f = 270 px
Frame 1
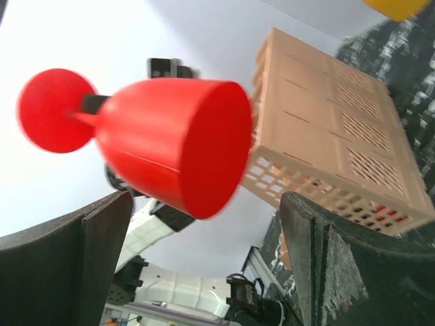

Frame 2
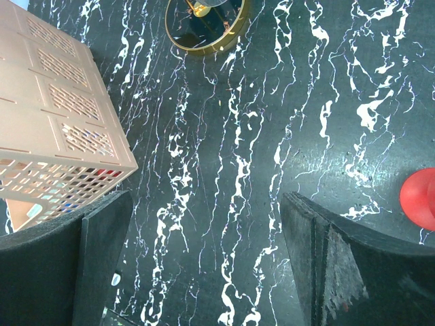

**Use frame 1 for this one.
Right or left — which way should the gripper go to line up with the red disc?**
Left

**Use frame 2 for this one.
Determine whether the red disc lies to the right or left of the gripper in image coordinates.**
Right

